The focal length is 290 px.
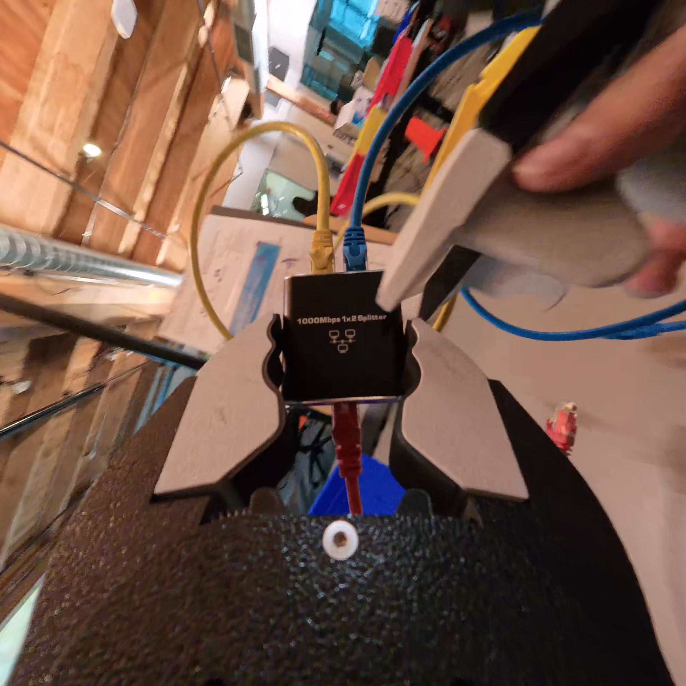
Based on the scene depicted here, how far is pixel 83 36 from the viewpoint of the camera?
239.5 centimetres

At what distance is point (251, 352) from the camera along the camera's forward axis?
10.0cm

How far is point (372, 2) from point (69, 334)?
22.579ft

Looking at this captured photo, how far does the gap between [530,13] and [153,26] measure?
5.414 metres

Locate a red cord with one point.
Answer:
[347, 445]

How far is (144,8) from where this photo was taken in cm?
317.8

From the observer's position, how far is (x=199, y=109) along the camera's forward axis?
4.705 m

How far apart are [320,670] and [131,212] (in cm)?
490.2

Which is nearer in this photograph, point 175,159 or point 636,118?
point 636,118

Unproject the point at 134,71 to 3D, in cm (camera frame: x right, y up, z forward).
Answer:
(-246.0, 320.7, 340.2)

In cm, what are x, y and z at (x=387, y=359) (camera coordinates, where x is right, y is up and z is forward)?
(1.8, -0.7, 11.8)

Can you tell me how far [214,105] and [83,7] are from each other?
2.831m

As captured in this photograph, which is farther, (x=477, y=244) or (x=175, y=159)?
(x=175, y=159)

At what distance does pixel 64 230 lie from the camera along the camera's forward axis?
3284mm

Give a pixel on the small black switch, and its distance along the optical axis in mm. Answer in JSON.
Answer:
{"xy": [341, 345], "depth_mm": 120}

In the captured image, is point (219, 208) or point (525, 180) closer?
point (525, 180)

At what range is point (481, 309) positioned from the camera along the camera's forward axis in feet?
0.971

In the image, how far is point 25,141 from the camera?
7.896ft

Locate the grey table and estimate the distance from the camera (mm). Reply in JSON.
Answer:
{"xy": [556, 371], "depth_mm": 283}

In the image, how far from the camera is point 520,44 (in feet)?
1.290

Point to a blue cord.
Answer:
[354, 248]

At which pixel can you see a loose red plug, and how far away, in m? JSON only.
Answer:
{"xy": [562, 427], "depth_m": 0.236}

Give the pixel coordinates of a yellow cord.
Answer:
[322, 252]
